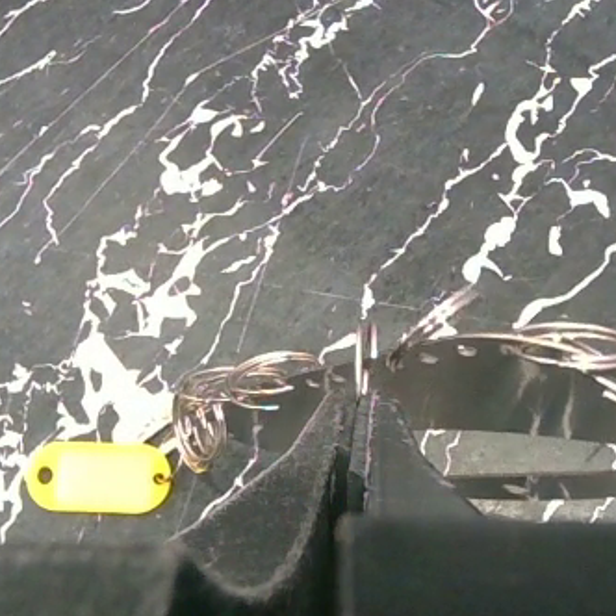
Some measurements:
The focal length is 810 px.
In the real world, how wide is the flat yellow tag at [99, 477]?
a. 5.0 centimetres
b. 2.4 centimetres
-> b
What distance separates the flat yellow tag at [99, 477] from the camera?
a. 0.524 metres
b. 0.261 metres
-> b
